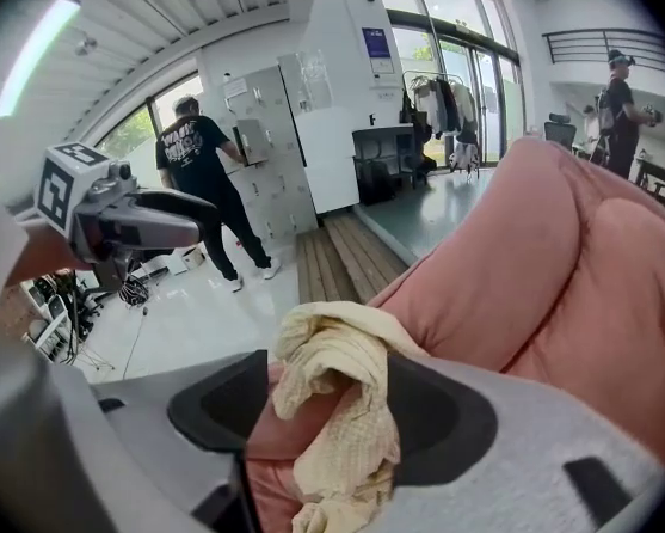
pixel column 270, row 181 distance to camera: 1.7 m
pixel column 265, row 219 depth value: 2.0 m
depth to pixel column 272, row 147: 1.6 m
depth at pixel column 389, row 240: 1.2 m
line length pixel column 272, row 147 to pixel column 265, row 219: 0.8 m
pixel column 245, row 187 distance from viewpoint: 1.7 m
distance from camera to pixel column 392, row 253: 1.2 m
